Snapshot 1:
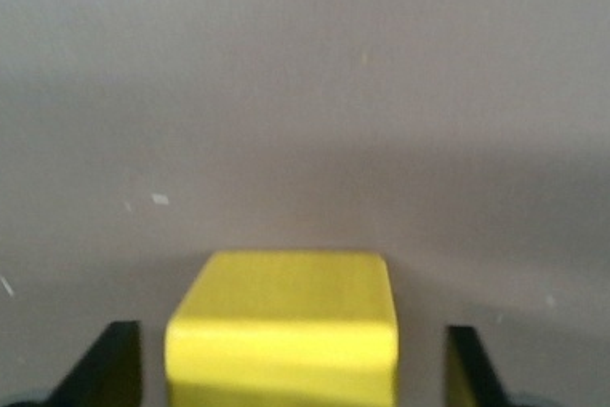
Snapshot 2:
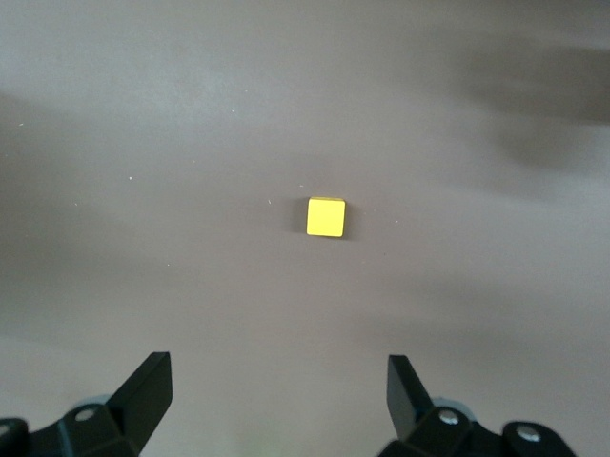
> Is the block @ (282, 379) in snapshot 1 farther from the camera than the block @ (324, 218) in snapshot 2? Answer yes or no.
no
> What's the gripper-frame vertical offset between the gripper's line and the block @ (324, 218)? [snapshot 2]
up: 3.5 centimeters
